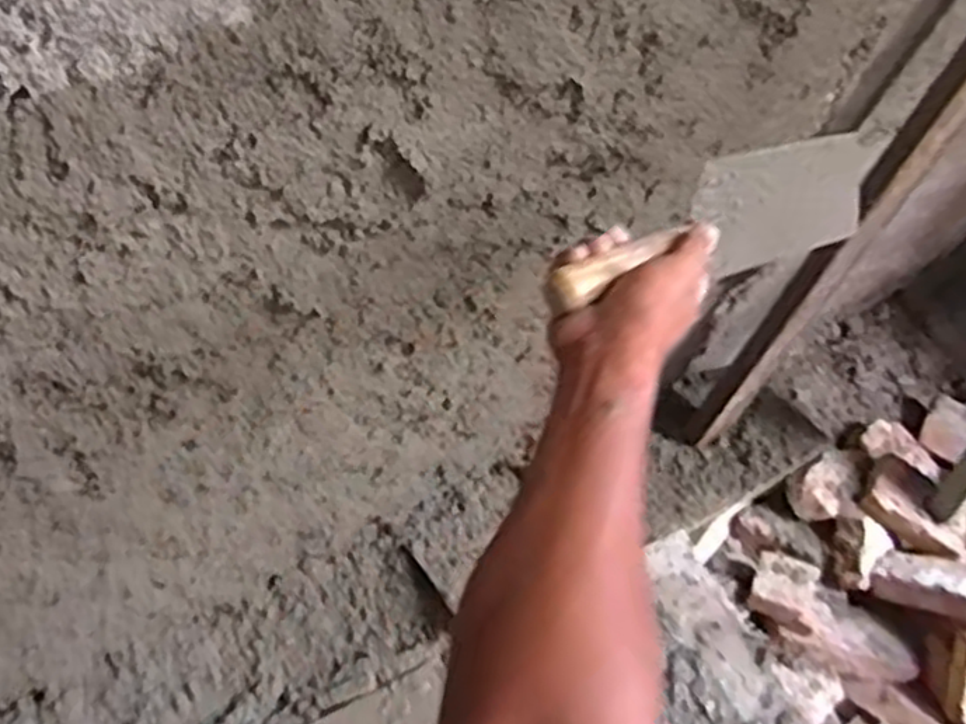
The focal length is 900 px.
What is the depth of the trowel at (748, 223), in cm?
60.8
